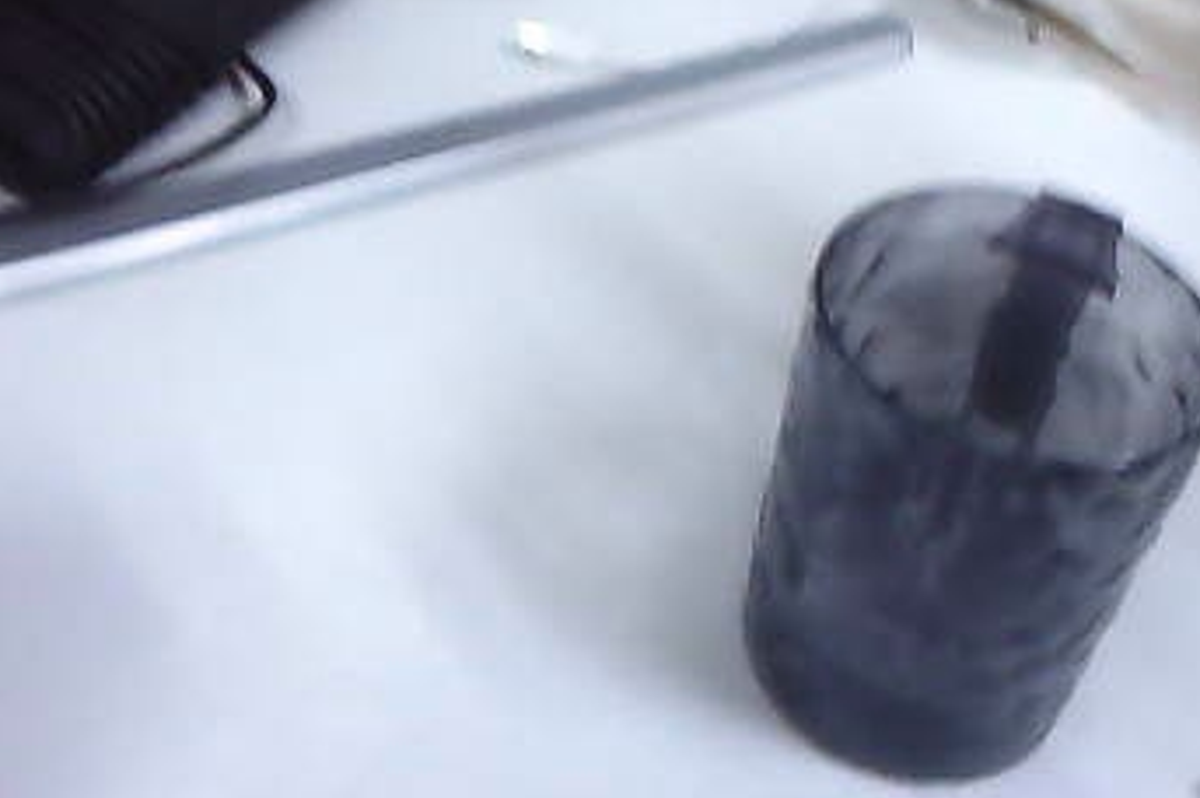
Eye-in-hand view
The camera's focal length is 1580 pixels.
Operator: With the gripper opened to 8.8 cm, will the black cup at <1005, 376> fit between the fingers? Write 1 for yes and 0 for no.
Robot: 1
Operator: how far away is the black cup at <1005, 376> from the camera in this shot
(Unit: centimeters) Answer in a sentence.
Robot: Measured from the camera, the black cup at <1005, 376> is 30.9 cm away.
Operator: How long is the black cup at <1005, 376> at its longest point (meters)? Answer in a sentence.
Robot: The overall length of the black cup at <1005, 376> works out to 0.116 m.
